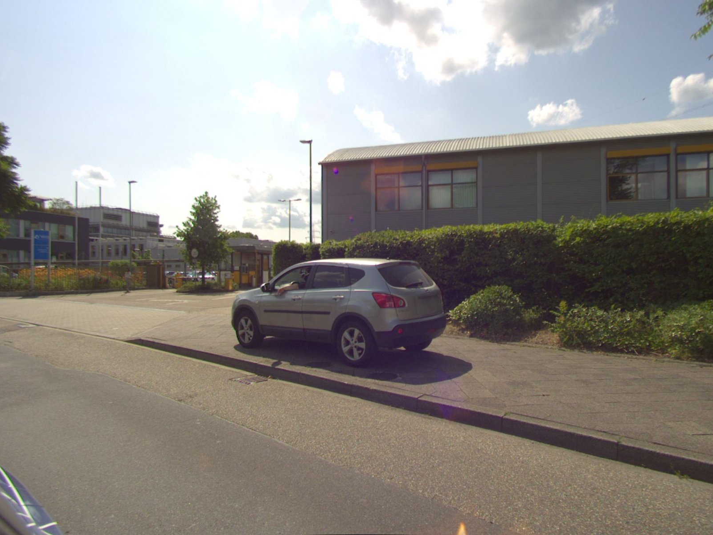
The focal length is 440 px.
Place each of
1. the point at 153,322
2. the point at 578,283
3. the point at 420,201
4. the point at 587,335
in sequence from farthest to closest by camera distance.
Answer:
the point at 420,201
the point at 153,322
the point at 578,283
the point at 587,335

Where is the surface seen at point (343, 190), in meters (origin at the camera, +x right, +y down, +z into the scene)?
(-0.68, -4.07, 24.01)

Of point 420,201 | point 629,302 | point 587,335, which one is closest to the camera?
point 587,335

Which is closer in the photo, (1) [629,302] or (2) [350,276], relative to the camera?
(2) [350,276]

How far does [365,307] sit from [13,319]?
52.1 feet

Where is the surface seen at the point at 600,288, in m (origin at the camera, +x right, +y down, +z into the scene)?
(4.99, 0.42, 8.98)

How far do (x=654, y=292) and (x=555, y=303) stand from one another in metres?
2.01

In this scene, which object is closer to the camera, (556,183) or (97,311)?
(97,311)

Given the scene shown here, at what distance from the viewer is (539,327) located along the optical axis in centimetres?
908

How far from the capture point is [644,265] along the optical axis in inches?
343

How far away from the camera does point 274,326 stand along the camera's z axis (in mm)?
7584

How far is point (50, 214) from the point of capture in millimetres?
61878

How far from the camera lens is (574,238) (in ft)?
30.9

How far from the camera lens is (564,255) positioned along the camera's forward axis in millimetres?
9949

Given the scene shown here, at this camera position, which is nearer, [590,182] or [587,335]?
[587,335]

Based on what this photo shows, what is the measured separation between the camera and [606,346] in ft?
24.3

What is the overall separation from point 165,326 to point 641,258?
1166cm

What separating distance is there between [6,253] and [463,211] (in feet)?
195

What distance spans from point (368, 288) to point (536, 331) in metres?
4.33

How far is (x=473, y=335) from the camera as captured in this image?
8.94 m

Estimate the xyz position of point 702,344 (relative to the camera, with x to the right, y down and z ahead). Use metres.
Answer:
(5.17, 1.12, 6.54)

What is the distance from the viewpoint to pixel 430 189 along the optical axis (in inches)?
899

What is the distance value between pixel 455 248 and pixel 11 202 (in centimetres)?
3768
